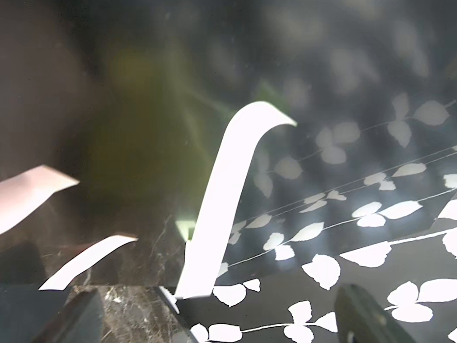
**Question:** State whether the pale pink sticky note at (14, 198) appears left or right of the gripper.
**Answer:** left

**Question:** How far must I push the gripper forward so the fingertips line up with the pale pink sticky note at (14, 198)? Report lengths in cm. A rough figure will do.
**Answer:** approx. 4 centimeters

